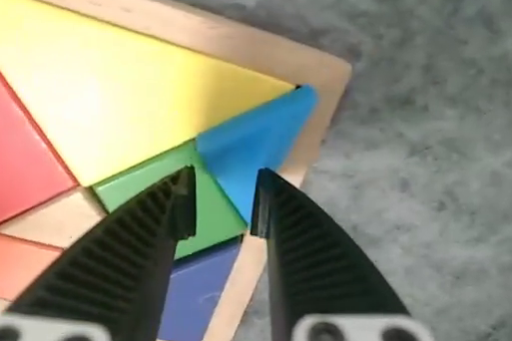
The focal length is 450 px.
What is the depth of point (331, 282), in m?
0.086
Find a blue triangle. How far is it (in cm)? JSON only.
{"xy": [254, 141], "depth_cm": 12.3}
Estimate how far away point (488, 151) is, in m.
0.136
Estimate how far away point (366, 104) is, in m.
0.132
